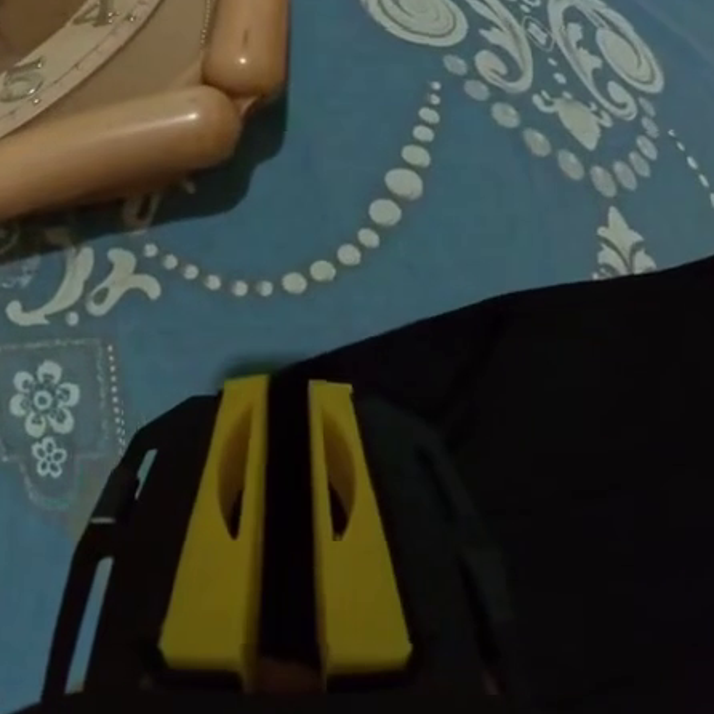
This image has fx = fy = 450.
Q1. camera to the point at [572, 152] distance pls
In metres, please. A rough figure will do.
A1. It's roughly 0.30 metres from the lens.

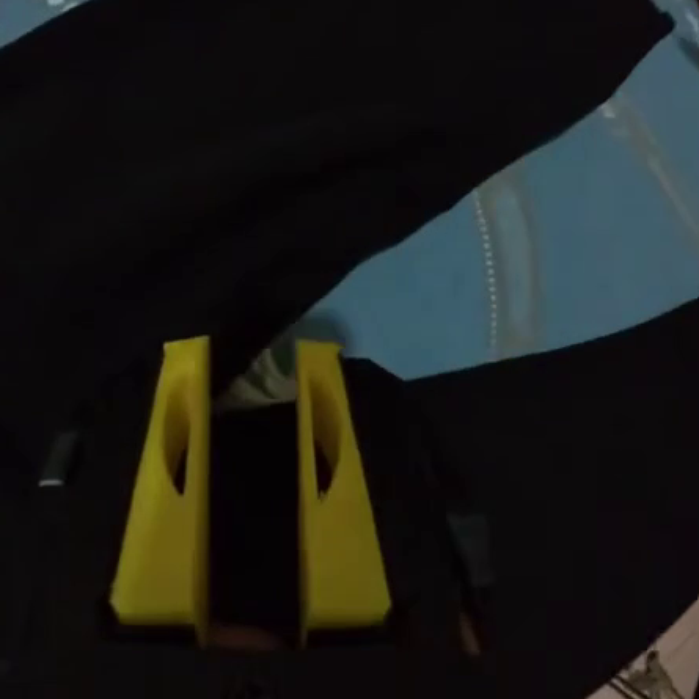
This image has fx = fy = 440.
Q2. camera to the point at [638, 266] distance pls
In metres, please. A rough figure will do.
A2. It's roughly 0.31 metres from the lens.

